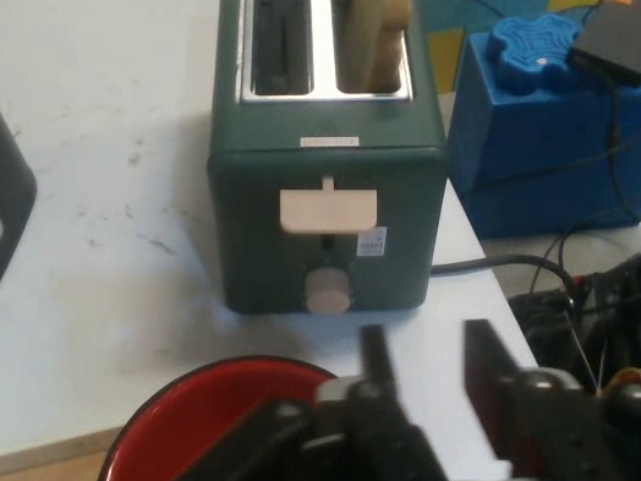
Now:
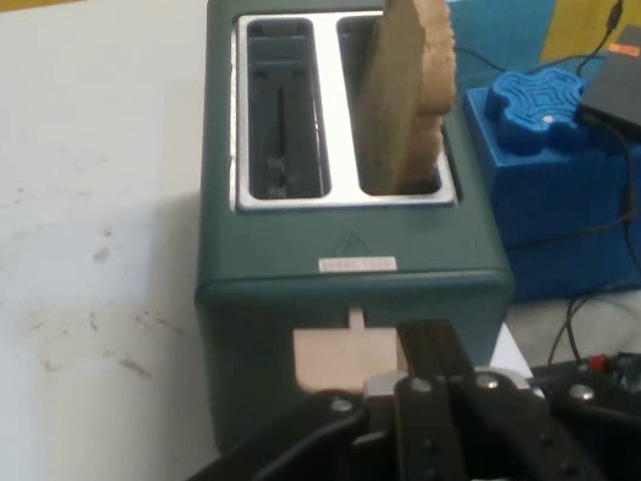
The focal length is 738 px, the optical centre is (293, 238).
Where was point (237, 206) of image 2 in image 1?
[241, 99]
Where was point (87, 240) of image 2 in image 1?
[122, 148]
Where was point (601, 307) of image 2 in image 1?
[592, 242]
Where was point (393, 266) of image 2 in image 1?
[356, 143]
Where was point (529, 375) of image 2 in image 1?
[483, 258]
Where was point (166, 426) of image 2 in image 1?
[187, 290]
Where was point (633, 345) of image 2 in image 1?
hidden
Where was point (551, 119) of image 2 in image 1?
[544, 61]
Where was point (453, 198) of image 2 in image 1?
[409, 96]
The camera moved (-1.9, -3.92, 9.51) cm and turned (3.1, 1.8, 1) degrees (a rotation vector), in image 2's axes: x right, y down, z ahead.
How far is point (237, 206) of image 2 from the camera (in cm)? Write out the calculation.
In image 1: (241, 99)
Lens distortion: small
Without the rotation = (241, 99) rotated by (-3.1, -1.8, -1) degrees = (216, 141)
Disparity in y = 141 - 206 = -65 px
Pixels from centre = 141 - 238 = -97 px
Depth = (focal length * move down - pixels from centre * move ahead) / disparity = (738 * (-3.92) - (-97) * 9.51) / (-65) = (-2892.96 - (-922.47)) / (-65) = -1970.49 / (-65) = 30.3 cm
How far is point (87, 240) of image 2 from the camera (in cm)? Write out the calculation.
In image 1: (122, 148)
Lens distortion: small
Without the rotation = (122, 148) rotated by (-3.1, -1.8, -1) degrees = (97, 191)
Disparity in y = 191 - 240 = -49 px
Pixels from centre = 191 - 238 = -47 px
Depth = (focal length * move down - pixels from centre * move ahead) / disparity = (738 * (-3.92) - (-47) * 9.51) / (-49) = (-2892.96 - (-446.97)) / (-49) = -2445.99 / (-49) = 49.9 cm
